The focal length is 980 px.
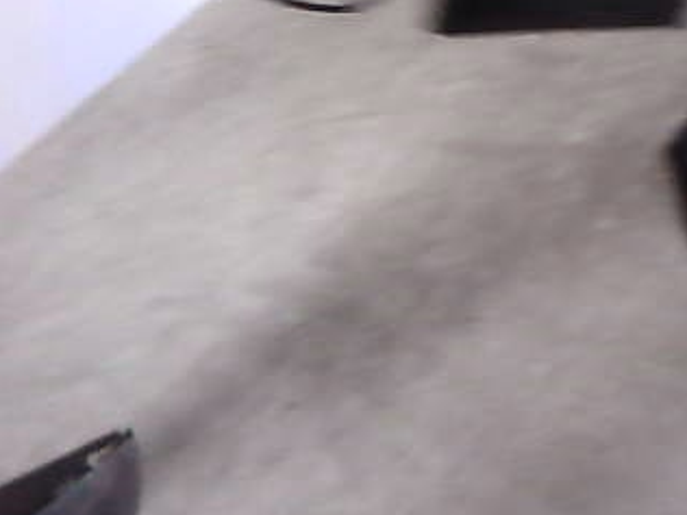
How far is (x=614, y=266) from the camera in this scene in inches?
22.46

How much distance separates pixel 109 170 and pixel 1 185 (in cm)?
12.2

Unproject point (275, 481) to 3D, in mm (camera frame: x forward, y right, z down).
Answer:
(574, -38, 129)

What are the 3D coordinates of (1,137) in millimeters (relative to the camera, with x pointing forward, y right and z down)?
(1550, -495, -176)

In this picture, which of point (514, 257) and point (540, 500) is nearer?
point (540, 500)

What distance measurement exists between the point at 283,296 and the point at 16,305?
0.242 meters

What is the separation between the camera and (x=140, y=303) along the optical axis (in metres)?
0.744

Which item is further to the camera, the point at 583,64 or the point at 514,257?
the point at 583,64

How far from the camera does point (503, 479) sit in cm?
50.3

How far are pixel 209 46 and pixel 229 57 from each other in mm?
41

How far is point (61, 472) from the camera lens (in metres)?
0.115

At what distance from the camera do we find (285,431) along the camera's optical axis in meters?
0.596

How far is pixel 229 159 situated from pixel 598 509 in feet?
1.534

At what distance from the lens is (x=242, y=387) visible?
25.10 inches

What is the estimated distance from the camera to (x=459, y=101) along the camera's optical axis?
75.1 cm

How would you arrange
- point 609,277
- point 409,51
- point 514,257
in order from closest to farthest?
point 609,277
point 514,257
point 409,51

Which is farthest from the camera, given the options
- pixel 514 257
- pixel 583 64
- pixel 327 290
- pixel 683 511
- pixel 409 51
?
pixel 409 51

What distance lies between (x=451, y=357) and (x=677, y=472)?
160 millimetres

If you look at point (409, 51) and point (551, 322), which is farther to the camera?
point (409, 51)

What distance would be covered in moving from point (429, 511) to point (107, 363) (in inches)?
11.52

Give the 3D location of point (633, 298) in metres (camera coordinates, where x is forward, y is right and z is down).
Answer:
(0.547, 0.166, 0.024)

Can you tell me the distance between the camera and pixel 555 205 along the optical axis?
0.628 meters

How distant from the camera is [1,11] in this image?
147.5 centimetres
